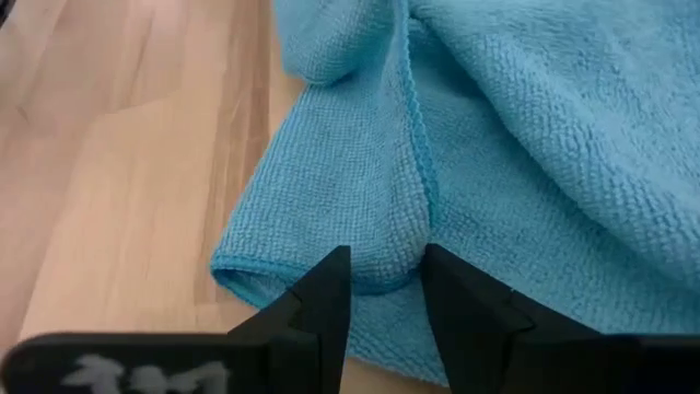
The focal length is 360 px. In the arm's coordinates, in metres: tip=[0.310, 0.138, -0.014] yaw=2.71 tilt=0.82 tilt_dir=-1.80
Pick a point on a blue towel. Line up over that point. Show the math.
Blue towel: pixel (487, 136)
Spot straight below the gripper: (386, 260)
Gap right in the picture ≈ 0.040 m
Gap up in the picture ≈ 0.050 m
Picture right, in the arm's axes = (cos(yaw), sin(yaw)) = (cos(2.71), sin(2.71)) = (-0.908, 0.418)
Picture up, in the arm's axes = (-sin(yaw), cos(yaw)) = (-0.418, -0.908)
Move = gap right × picture right + gap up × picture up = 0.040 × (-0.908, 0.418) + 0.050 × (-0.418, -0.908) = (-0.057, -0.029) m
Target = tip + move = (0.310, 0.138) + (-0.057, -0.029) = (0.253, 0.109) m
Distance to move = √((-0.057)² + (-0.029)²) = 0.064 m
Lined up before the move (within 0.02 m)? 0.064 ≥ 0.02, so no
